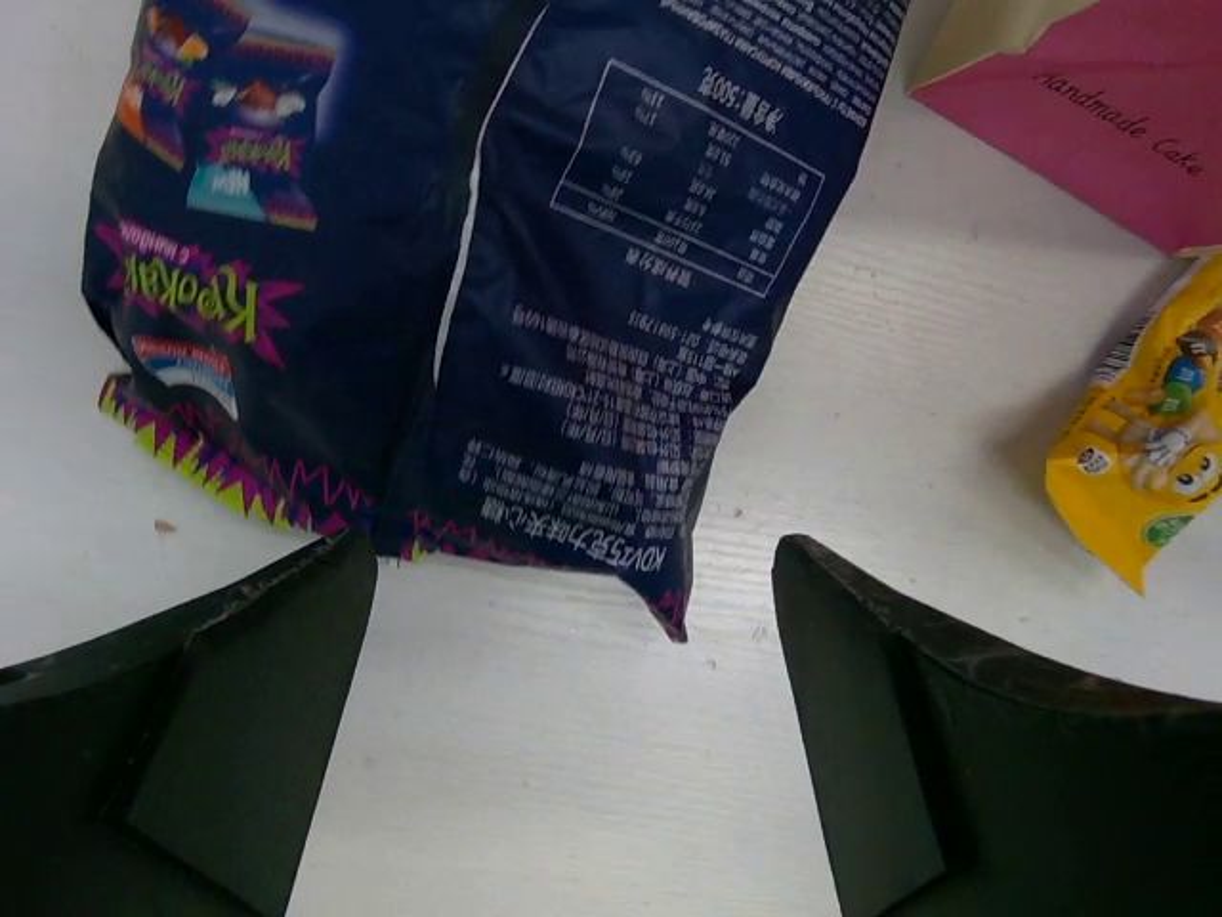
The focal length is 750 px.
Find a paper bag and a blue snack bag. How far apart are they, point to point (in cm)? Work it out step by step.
Paper bag: pixel (1108, 96), depth: about 19.3 cm
Blue snack bag: pixel (631, 249), depth: about 18.1 cm
Difference in the image plane: about 13.2 cm
Depth difference = 19.3 - 18.1 = 1.2 cm
Total distance = sqrt(difference in the image plane^2 + depth difference^2) = sqrt(13.2^2 + 1.2^2) = 13.3 cm
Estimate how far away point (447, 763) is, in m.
0.264
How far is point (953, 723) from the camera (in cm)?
7.4
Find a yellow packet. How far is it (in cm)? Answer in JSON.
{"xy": [1146, 449], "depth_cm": 22.5}
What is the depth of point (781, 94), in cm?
17.6
